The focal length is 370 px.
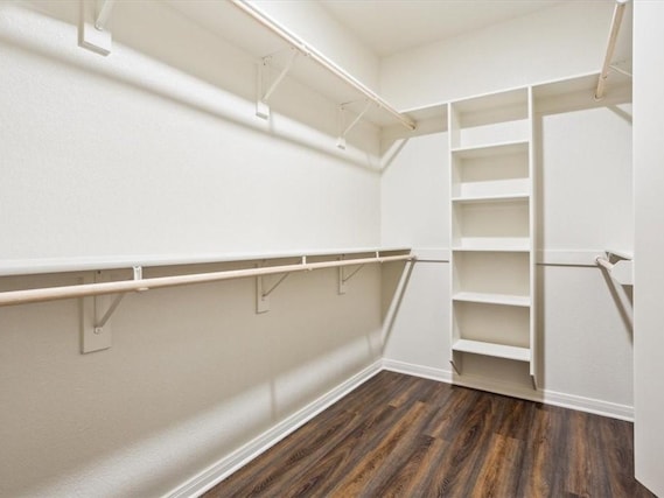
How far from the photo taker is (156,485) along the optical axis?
1372 millimetres

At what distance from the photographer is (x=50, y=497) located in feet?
3.58

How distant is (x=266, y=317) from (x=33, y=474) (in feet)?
3.39

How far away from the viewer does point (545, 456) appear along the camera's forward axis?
1.80 m

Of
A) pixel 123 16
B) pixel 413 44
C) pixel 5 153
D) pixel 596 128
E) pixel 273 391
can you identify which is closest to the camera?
pixel 5 153

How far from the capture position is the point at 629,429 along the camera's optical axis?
80.8 inches

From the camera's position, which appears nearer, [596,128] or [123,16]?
[123,16]

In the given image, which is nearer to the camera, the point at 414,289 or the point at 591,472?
the point at 591,472

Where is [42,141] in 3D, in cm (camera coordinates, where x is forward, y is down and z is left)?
(109, -32, 87)

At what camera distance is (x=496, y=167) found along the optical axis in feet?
8.43

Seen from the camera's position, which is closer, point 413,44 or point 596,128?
point 596,128

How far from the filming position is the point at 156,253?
1.38 metres

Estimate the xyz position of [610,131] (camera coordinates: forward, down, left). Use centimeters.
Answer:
(224, -71, -168)

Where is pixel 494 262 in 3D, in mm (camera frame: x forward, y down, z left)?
(2601, 99, -1144)

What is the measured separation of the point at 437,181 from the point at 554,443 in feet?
5.91

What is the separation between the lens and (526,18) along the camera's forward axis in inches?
96.8

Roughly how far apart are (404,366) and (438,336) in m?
0.38

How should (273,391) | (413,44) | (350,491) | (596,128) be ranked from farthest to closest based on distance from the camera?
(413,44) > (596,128) > (273,391) > (350,491)

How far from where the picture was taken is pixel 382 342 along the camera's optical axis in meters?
3.05

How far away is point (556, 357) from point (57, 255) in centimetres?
270

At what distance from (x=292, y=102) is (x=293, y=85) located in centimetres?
10

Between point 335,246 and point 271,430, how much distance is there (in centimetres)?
116

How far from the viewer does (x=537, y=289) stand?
7.96 ft
